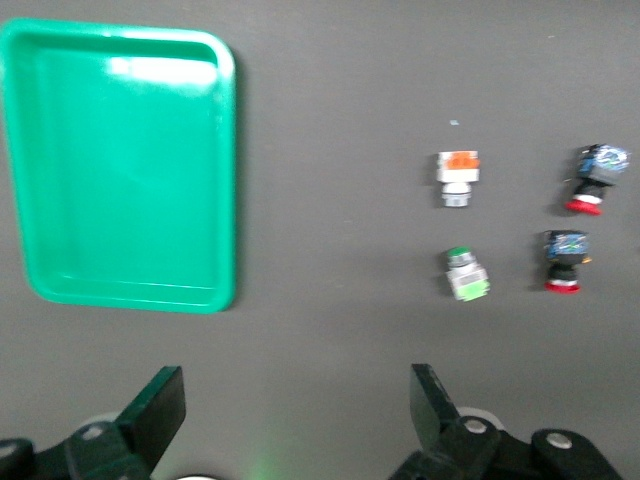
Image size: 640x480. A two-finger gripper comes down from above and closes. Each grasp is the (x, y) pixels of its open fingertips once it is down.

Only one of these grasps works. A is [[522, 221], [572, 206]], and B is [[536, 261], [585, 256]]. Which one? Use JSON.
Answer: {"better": "B", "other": "misses"}

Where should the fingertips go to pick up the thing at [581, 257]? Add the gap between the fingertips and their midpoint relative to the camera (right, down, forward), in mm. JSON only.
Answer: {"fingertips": [[527, 258], [594, 252]], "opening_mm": 83, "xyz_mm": [300, 14, 484]}

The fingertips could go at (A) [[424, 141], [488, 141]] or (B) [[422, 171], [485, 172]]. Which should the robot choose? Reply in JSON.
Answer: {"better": "B", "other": "slips"}

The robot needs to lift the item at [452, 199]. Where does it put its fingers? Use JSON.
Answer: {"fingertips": [[429, 178], [478, 177]]}

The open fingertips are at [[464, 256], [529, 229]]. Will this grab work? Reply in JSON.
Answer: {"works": false, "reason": "finger_hits_object"}

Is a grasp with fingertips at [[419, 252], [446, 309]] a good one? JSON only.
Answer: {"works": false, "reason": "misses"}

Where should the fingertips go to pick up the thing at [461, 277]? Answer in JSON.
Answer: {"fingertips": [[439, 277], [485, 262]]}

